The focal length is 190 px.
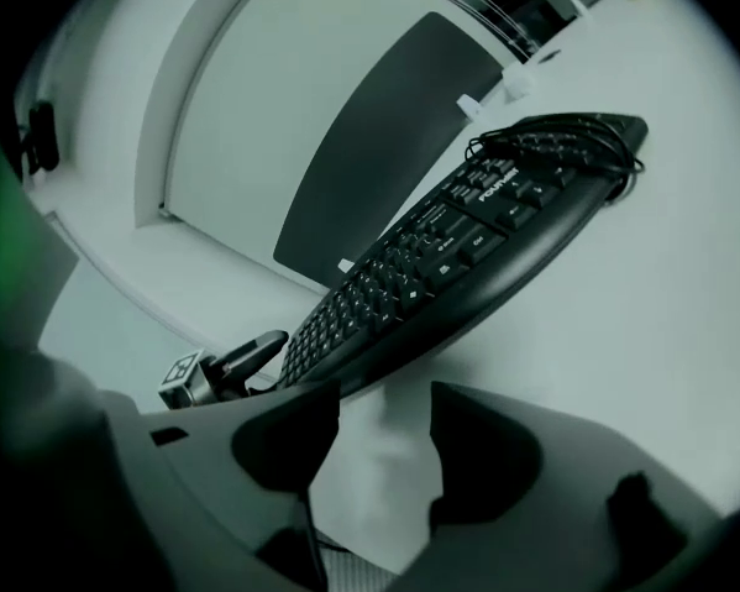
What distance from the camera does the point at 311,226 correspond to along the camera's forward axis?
1.604 ft

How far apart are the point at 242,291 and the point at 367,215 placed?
1.986 ft

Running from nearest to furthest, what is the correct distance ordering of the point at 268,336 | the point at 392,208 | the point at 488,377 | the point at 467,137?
the point at 488,377
the point at 268,336
the point at 467,137
the point at 392,208

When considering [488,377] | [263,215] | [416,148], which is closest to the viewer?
[488,377]

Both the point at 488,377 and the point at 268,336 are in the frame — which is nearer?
the point at 488,377

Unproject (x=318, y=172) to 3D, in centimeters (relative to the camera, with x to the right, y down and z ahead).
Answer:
(-13.0, -29.9, 39.9)

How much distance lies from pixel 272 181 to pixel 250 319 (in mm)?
512

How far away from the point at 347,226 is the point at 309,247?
0.132m

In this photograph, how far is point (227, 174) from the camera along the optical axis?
0.545 meters

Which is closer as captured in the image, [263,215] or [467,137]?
[467,137]

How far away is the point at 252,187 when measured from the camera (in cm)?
57.9

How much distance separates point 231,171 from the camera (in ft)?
1.764

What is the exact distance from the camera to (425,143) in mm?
350

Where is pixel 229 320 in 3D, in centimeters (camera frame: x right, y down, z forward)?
(-50.9, 9.0, 59.2)

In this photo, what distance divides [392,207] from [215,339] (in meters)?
0.686

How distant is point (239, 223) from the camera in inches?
26.08

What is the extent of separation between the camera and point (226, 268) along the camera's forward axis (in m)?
0.720

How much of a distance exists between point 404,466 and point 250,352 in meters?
0.199

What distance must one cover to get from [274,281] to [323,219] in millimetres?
514

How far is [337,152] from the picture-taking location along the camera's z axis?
37.0 cm

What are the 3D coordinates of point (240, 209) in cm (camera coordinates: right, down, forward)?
(-52.1, -34.0, 62.9)

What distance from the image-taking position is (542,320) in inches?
3.48

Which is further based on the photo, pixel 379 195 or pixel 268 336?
pixel 379 195
